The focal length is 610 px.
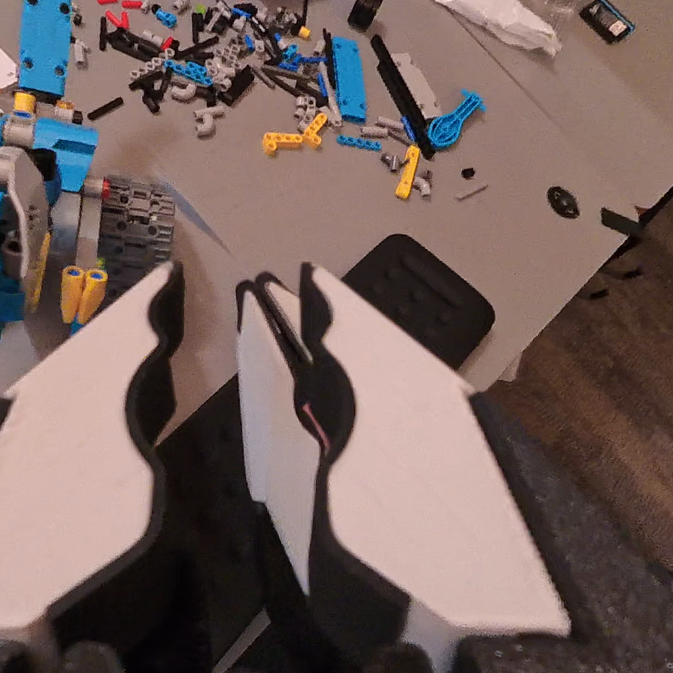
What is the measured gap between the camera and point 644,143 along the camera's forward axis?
0.68 metres

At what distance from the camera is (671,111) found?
729 mm

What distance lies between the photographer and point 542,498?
0.08 m

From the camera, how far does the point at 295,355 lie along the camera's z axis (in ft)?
0.56

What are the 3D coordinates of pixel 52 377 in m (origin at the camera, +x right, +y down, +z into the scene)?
(-0.046, 0.007, 0.091)

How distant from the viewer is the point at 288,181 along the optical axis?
46.0cm

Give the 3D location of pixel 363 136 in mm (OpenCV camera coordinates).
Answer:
(17, -167, 510)

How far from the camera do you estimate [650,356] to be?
163.1 cm

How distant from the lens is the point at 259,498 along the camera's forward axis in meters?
0.18

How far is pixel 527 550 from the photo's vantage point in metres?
0.07

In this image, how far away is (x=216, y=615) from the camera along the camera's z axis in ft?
1.00
